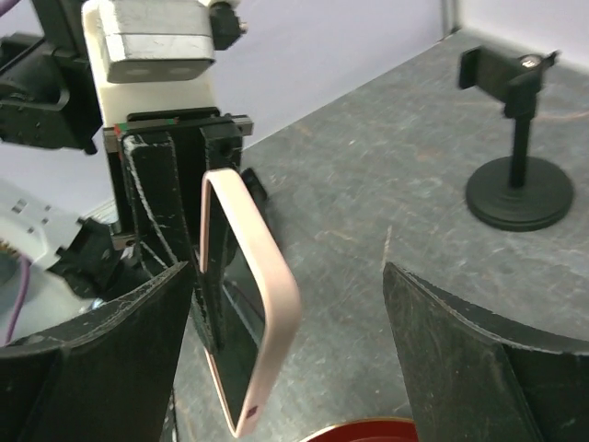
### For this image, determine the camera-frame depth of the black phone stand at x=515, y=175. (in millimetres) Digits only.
405

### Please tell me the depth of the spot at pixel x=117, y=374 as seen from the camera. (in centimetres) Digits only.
8.6

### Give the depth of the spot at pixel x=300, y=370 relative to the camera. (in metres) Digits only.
0.392

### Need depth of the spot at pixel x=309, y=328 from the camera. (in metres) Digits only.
0.420

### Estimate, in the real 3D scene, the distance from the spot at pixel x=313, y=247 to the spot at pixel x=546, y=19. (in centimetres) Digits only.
52.6

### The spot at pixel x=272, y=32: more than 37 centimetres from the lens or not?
Yes.

